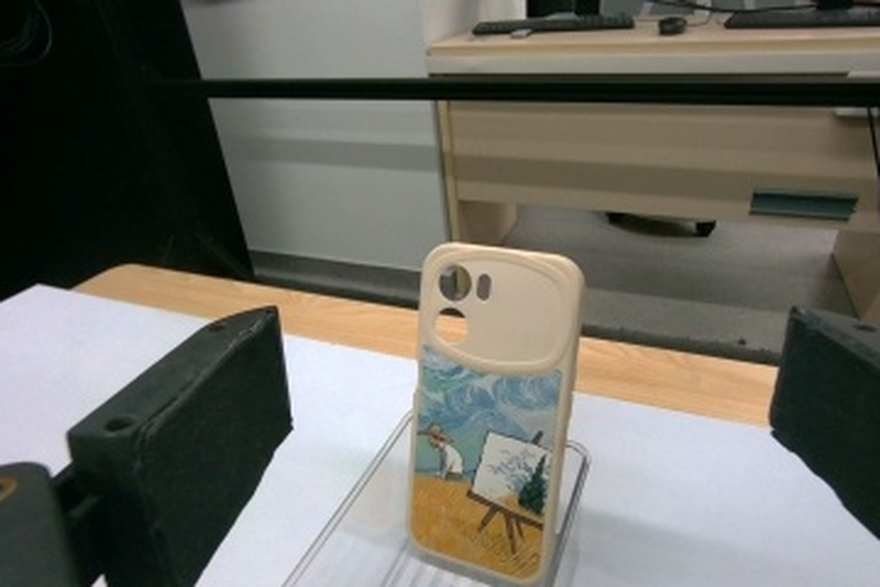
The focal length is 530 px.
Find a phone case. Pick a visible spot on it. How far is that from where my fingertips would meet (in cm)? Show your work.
Where the fingertips would meet: pixel (522, 323), depth ≈ 11.2 cm
Phone case: pixel (495, 417), depth ≈ 26.0 cm
Ahead = object depth − fingertip depth = 26.0 − 11.2 = 14.8 cm
Right of the fingertips ≈ -0.2 cm
Down from the fingertips ≈ 5.4 cm
Total distance = √(ahead² + right² + down²) = √(14.8² + (-0.2)² + 5.4²) = 15.8 cm
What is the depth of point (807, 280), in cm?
168.3
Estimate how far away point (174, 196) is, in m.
1.478
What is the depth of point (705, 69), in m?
1.143
